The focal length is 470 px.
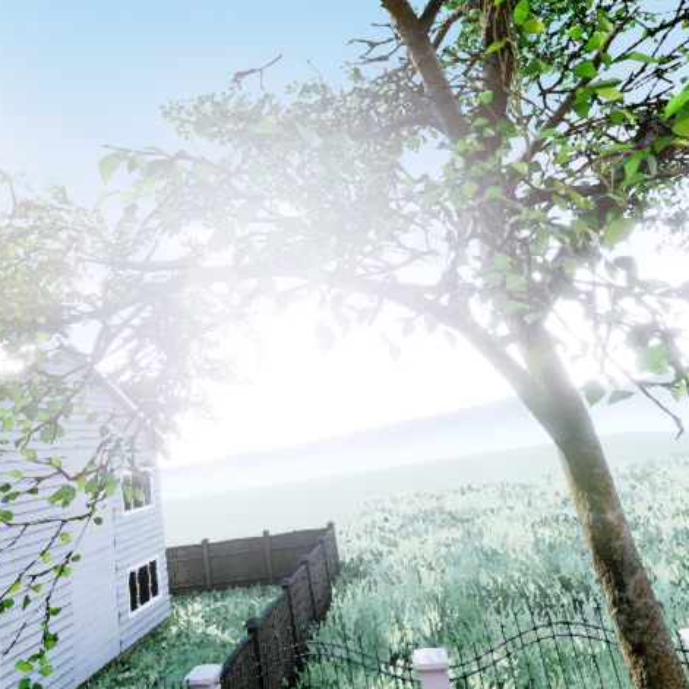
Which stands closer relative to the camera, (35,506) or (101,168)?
(101,168)

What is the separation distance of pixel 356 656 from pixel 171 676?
486 cm

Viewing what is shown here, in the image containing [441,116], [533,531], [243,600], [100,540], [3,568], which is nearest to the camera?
[441,116]

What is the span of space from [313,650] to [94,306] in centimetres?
2955

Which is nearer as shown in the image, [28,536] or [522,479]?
[28,536]

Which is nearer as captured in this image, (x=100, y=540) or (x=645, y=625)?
(x=645, y=625)

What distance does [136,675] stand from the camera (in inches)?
491

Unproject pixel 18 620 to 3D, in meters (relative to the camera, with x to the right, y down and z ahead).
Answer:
(-7.52, 6.33, 10.25)

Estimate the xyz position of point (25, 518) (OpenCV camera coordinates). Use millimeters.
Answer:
(-7873, 4272, 10902)

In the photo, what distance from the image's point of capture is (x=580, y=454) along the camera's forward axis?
6.07 m

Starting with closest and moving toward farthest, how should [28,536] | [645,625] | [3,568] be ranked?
[645,625] → [3,568] → [28,536]

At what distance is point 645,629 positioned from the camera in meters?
5.59

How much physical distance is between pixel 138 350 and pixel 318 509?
1537 inches

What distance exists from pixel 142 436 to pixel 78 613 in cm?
597

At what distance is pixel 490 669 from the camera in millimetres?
10597

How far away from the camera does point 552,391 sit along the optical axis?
6.24 meters

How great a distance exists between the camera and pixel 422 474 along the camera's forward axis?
58067 millimetres

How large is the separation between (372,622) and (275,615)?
12.0 ft

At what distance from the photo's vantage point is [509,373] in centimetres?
614

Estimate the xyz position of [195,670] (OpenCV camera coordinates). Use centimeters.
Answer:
(-222, 476, 685)

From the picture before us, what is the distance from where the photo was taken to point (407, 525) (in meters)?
25.8

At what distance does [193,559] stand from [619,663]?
50.8 feet

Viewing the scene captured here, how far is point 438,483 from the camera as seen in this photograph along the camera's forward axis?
47.2 m
